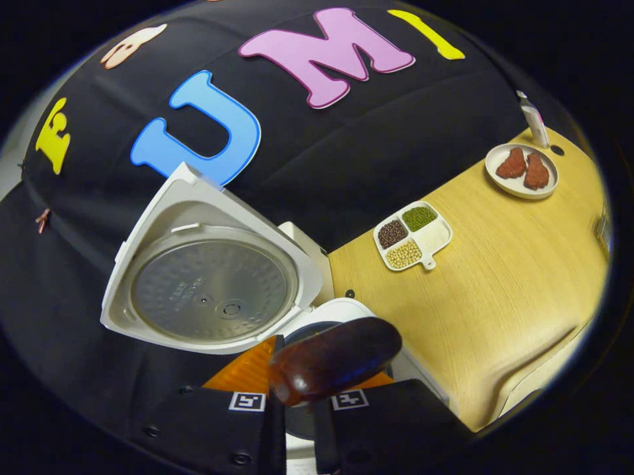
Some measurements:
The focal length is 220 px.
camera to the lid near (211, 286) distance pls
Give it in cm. 19.6 centimeters
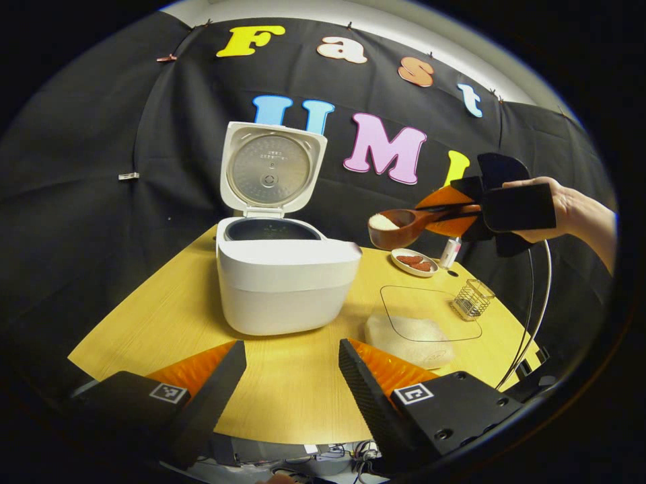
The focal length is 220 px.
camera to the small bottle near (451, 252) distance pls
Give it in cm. 79.7 centimeters
